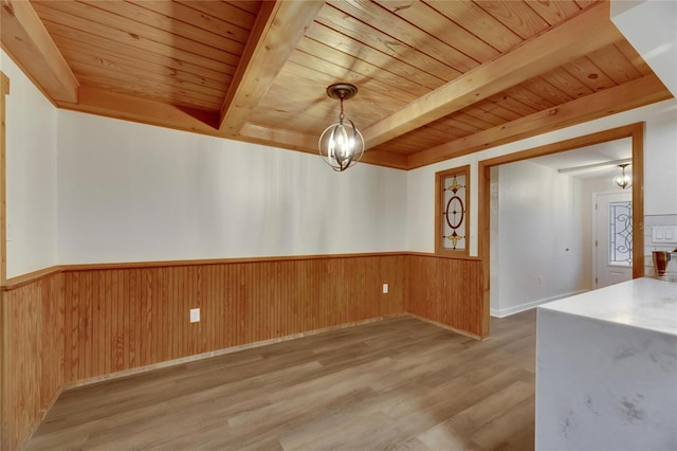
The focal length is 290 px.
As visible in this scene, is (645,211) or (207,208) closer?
(645,211)

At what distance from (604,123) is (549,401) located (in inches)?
92.3

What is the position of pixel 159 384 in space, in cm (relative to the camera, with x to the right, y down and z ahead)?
(-140, 124, 225)

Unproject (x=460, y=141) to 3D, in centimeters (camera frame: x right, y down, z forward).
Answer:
(144, -99, 341)

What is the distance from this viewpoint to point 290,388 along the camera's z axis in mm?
2213

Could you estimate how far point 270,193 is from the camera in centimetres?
311

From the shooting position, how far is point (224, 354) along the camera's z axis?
9.20ft

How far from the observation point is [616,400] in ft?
3.09

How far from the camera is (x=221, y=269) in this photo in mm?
2807

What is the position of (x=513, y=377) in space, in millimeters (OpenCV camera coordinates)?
(1439, 1248, 2375)

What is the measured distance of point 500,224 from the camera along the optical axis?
4172 millimetres

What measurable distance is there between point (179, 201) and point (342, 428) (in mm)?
2236

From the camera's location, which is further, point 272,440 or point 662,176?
point 662,176

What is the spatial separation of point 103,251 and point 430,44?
2812mm

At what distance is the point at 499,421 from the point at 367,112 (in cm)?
254

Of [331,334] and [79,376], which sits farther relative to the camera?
[331,334]

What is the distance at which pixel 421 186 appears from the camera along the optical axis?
13.2 feet

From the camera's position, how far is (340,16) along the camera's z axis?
1475 mm

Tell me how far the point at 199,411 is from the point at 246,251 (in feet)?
4.68

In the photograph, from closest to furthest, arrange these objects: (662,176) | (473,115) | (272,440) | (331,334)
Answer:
1. (272,440)
2. (662,176)
3. (473,115)
4. (331,334)

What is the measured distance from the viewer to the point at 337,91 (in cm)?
219

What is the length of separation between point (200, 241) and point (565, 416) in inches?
109

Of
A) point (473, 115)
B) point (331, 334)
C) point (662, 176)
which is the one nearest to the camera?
point (662, 176)
